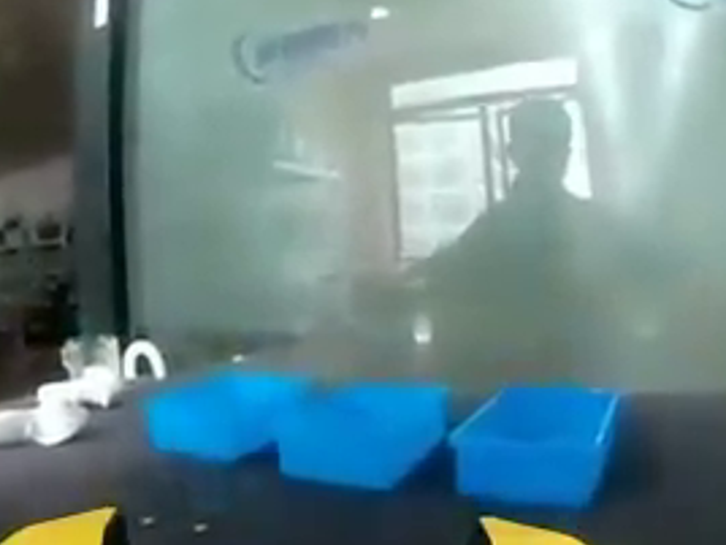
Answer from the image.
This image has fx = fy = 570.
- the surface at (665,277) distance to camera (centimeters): 63.4
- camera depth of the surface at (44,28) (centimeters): 121.1
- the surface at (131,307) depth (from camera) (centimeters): 101.7
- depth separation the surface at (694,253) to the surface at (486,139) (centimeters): 10.4
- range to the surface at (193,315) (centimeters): 95.8
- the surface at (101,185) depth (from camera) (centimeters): 97.5
